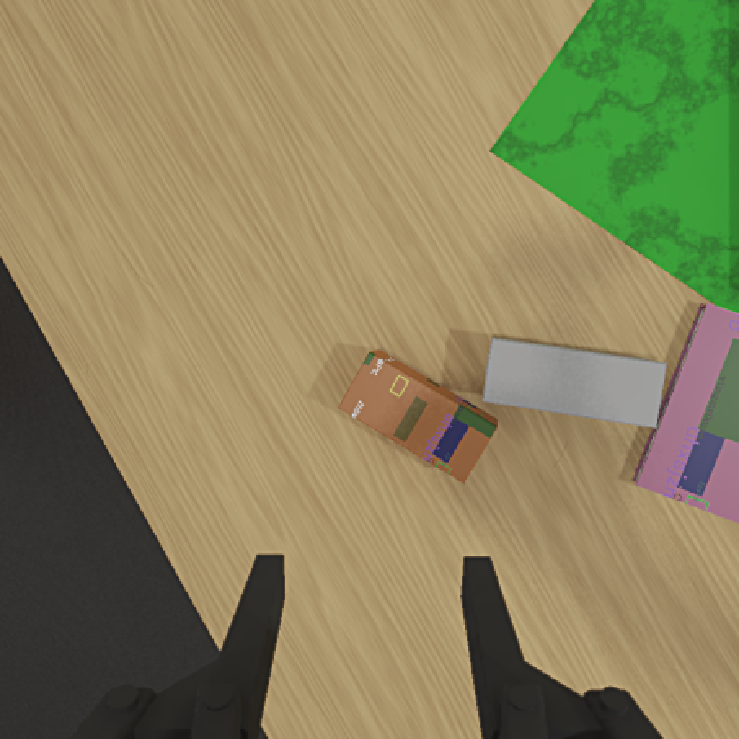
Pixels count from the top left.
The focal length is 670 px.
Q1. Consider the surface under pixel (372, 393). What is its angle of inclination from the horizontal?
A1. Approximately 0 deg

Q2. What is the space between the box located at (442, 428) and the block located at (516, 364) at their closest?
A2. Approximately 0.4 in

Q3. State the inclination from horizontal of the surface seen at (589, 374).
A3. Approximately 0 deg

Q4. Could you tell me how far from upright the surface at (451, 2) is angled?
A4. Approximately 90 deg

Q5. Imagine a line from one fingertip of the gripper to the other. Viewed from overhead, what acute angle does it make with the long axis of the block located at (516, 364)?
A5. Approximately 7 deg

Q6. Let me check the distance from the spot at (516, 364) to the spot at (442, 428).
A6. Approximately 2.3 in

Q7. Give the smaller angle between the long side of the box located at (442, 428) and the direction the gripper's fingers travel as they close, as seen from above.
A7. Approximately 29 deg

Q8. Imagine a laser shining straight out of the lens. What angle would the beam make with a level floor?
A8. Approximately 79 deg

